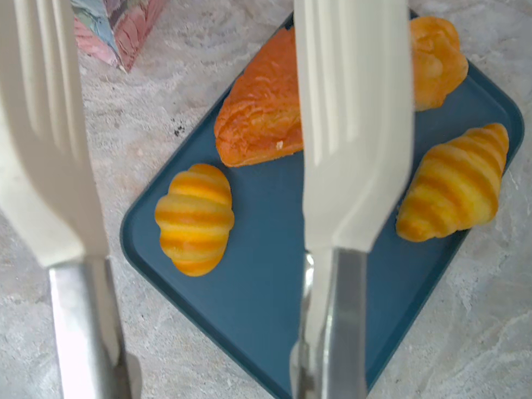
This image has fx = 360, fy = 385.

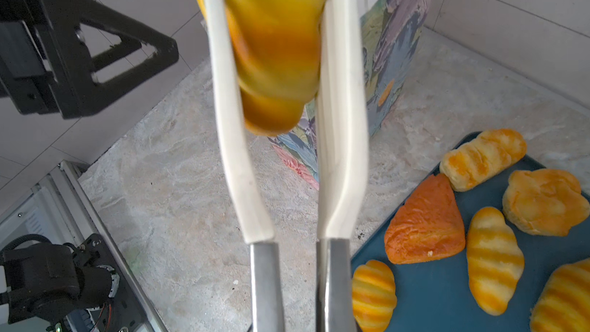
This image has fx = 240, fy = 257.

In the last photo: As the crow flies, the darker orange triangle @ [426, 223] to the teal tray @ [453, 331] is 140 millimetres.
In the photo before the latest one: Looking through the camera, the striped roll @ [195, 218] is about 303 millimetres away.
